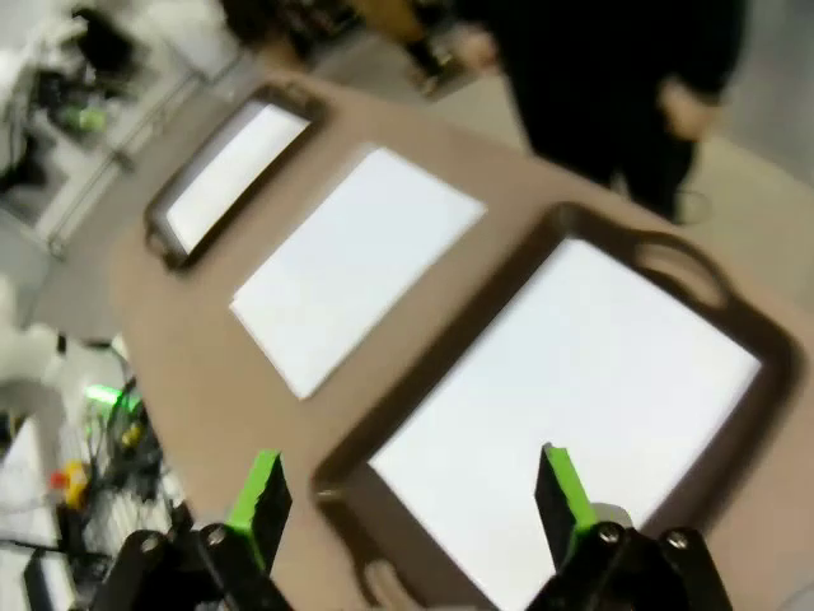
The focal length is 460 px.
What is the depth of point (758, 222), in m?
1.18
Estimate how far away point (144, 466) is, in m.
0.71
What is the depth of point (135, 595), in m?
0.07
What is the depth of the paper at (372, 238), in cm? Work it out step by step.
True span ≈ 29.9 cm
Edges: (264, 352), (432, 176)
Span in the image = √((432 − 264)² + (352 − 176)²) = 243 px
Distance = focal length × true span / span in the image = 460 × 29.9 / 243 = 56.6 cm
